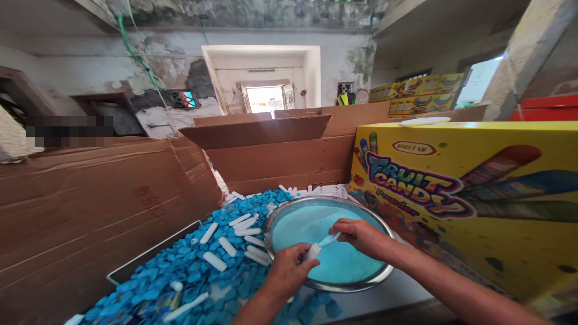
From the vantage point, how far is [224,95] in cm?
340.1

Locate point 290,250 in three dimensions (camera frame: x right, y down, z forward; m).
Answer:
(0.011, 0.226, 0.275)

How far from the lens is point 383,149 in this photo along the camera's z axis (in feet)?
1.575

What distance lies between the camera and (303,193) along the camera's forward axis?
77.3cm

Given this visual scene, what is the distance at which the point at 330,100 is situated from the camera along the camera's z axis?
296.0 centimetres

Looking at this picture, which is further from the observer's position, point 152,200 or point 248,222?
point 248,222

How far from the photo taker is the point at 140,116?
2738mm

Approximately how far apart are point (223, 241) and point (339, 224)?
40.3 cm

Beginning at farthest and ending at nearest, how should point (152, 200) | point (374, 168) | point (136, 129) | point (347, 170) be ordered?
point (136, 129)
point (347, 170)
point (374, 168)
point (152, 200)

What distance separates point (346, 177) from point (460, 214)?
486mm

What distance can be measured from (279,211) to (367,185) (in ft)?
1.266

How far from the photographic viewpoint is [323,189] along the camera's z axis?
0.776 meters

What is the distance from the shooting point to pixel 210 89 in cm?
257.3

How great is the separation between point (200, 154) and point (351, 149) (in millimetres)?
677

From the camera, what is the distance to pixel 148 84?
227.7 centimetres

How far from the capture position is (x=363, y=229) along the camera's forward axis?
262mm

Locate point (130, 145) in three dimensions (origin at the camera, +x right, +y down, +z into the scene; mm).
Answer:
(-404, -62, 373)

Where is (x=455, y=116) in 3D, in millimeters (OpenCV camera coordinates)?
(805, -292, 667)

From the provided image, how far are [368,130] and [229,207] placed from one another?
0.713 m

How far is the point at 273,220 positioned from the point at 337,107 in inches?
24.02

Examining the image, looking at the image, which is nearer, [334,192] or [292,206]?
[292,206]

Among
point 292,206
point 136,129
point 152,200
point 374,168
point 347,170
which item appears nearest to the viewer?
point 152,200

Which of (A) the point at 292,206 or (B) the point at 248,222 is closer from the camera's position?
(B) the point at 248,222
